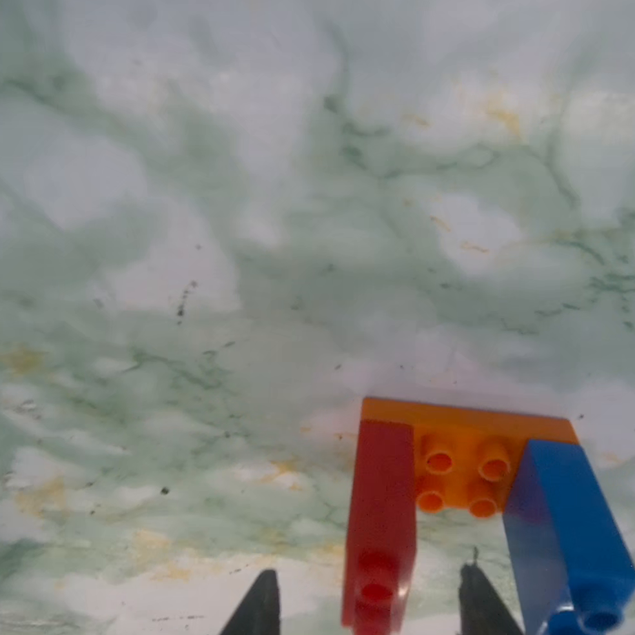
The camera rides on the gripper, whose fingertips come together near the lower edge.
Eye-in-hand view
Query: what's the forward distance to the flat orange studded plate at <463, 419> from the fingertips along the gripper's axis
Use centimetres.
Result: roughly 4.2cm
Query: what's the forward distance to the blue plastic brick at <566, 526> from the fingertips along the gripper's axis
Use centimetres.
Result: roughly 1.1cm
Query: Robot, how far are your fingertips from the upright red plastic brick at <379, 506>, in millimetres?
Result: roughly 18mm
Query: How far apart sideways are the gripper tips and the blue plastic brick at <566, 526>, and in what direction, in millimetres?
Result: right 43mm
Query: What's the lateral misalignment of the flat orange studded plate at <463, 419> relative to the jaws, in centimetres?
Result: right 2.5cm
